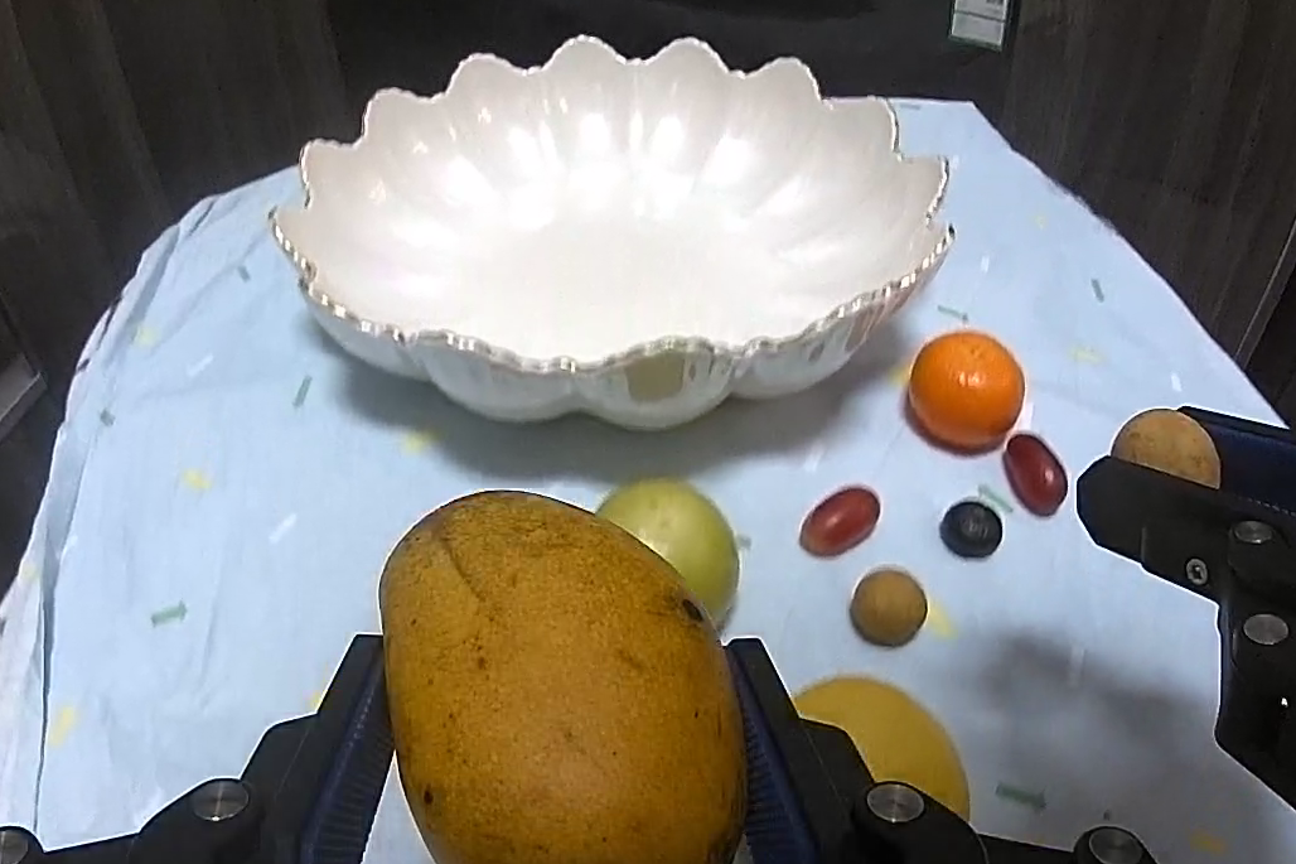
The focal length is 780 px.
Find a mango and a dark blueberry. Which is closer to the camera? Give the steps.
Mango: at (561, 722), depth ≈ 8.7 cm
Dark blueberry: at (971, 527), depth ≈ 22.8 cm
Compare the depths: 8.7 < 22.8
Answer: mango
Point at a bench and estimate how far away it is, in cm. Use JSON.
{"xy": [213, 510], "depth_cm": 27.0}
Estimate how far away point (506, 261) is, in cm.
36.1
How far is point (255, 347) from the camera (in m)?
0.333
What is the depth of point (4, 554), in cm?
45.8
